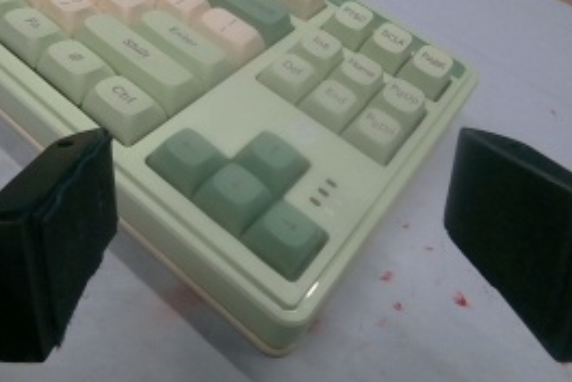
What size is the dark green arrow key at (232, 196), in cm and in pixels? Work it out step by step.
Actual span ≈ 1.7 cm
Edges: (212, 178), (255, 218)
Apparent span = √((255 - 212)² + (218 - 178)²) = 59 px
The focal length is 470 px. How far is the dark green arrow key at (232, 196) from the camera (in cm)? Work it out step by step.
Depth = focal length × actual span / apparent span = 470 × 1.7 / 59 = 13.5 cm
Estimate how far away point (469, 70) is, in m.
0.21
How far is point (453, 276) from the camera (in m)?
0.17
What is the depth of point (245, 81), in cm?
17.6
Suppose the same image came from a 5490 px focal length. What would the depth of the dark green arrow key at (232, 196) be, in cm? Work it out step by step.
Depth = focal length × actual span / apparent span = 5490 × 1.7 / 59 = 158.2 cm
